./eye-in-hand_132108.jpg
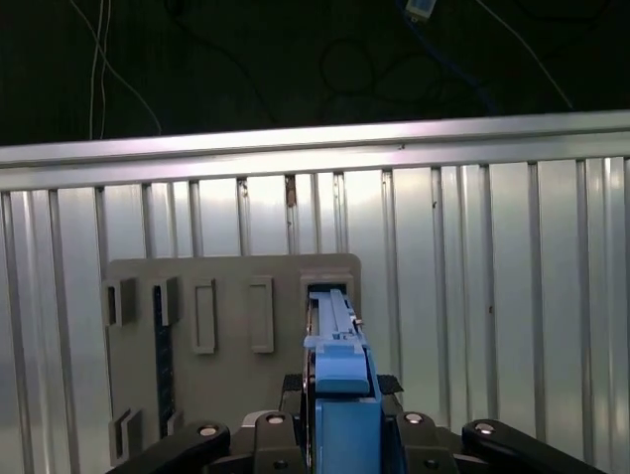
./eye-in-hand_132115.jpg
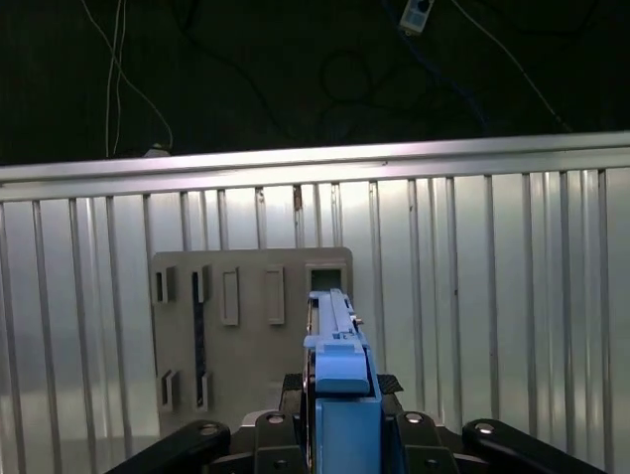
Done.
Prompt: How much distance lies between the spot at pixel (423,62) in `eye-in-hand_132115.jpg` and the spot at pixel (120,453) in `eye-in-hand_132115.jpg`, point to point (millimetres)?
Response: Around 1253 mm.

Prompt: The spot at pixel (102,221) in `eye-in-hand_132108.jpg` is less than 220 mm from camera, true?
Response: No

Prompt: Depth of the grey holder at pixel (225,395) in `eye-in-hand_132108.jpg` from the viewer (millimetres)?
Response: It's about 320 mm away.

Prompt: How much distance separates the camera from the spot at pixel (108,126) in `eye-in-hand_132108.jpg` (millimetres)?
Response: Estimated at 1156 mm.

